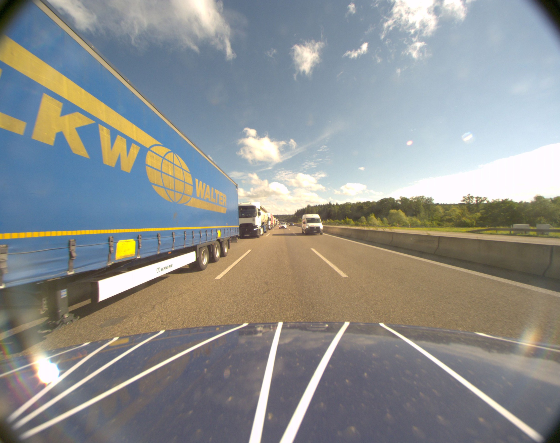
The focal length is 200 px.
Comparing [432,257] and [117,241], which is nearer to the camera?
[117,241]

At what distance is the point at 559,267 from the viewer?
4.78 m

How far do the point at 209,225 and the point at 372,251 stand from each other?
8.14m

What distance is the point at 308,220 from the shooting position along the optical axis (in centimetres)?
2556

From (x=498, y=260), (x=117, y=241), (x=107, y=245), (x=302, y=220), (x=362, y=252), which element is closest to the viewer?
(x=107, y=245)

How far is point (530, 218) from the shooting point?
160 ft

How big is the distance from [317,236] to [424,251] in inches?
494

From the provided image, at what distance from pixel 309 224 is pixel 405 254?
15.6 metres

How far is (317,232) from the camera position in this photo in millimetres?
24170

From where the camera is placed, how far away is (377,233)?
13.8 meters

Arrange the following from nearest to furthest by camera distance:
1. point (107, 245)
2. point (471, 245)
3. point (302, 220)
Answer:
point (107, 245) < point (471, 245) < point (302, 220)

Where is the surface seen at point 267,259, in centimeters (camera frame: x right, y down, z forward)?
(-62, 165, 905)

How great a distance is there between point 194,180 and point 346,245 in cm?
1022

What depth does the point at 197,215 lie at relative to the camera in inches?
242

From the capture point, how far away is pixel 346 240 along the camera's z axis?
16321mm

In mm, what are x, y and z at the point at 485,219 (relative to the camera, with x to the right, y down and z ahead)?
(61493, -1411, 59139)

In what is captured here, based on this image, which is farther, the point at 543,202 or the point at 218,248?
the point at 543,202

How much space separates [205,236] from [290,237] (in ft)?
48.6

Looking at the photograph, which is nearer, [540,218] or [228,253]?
[228,253]

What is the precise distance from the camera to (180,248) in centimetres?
503

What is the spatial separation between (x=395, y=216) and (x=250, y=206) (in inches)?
2905

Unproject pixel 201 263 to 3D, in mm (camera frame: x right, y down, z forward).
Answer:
(-2704, 1341, 6700)

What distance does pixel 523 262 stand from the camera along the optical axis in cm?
546
